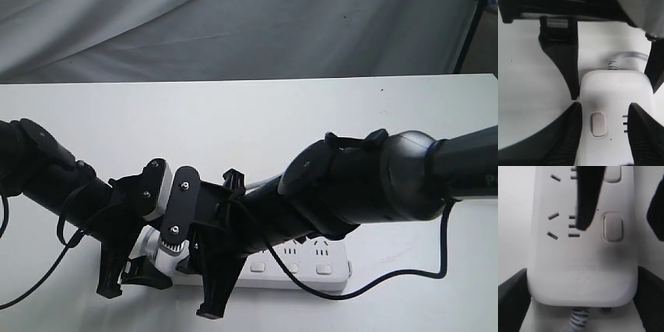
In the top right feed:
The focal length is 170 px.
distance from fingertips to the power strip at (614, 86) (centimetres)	4.4
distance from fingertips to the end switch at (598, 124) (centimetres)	2.4
